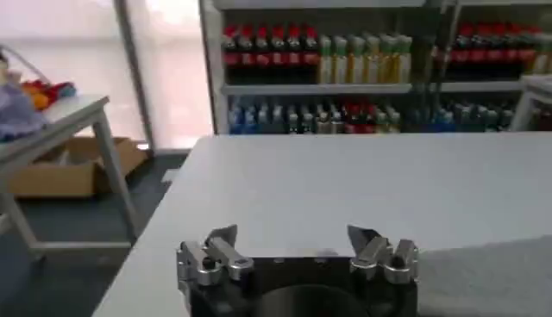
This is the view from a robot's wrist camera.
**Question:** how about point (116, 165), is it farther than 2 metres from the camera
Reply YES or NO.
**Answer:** NO

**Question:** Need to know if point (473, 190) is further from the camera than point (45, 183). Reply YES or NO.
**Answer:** NO

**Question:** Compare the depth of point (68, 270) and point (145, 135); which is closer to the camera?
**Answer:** Point (68, 270)

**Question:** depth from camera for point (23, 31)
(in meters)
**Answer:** 1.75 metres

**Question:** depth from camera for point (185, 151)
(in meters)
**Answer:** 2.15 metres

